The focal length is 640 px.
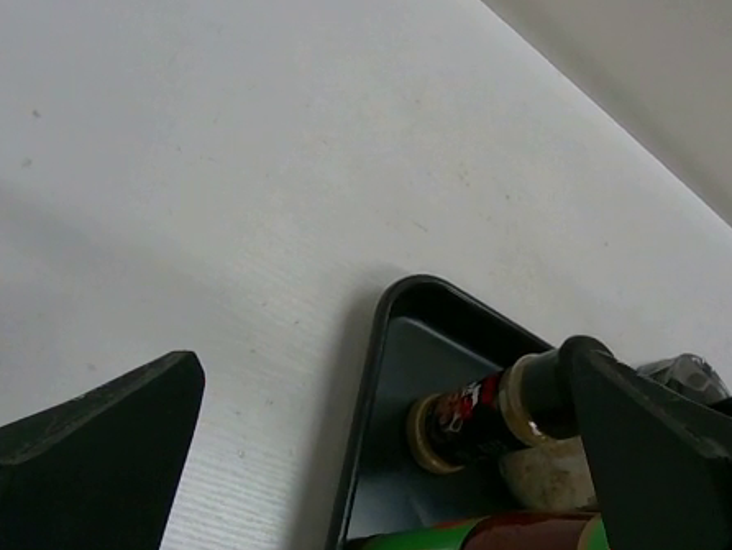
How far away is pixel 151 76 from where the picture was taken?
0.32 m

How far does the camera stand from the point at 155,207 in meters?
0.29

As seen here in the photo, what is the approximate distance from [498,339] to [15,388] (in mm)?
240

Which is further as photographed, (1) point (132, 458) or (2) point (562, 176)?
(2) point (562, 176)

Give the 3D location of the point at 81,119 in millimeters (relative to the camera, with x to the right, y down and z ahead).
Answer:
(-123, -67, 286)

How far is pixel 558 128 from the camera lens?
54.3cm

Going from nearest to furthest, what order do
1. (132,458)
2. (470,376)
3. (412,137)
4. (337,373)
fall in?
(132,458), (337,373), (470,376), (412,137)

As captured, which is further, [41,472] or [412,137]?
[412,137]

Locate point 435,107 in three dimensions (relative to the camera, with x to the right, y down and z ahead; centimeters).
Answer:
(4.9, -11.6, 44.6)

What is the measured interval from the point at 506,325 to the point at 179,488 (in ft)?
0.64

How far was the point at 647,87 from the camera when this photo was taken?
0.62m

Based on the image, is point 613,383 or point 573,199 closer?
point 613,383

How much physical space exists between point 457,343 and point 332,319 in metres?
0.08

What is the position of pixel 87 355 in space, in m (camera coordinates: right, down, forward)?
(-0.105, 0.031, 0.247)

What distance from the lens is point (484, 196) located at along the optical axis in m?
0.44

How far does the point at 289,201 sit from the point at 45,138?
0.11m

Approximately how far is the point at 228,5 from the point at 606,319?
332mm

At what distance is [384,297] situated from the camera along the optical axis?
1.038 ft

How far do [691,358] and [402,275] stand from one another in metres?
0.15

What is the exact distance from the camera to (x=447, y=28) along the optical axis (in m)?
0.50

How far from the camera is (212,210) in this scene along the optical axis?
1.002ft

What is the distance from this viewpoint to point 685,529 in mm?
86

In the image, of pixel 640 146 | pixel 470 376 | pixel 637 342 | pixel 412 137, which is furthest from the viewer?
pixel 640 146
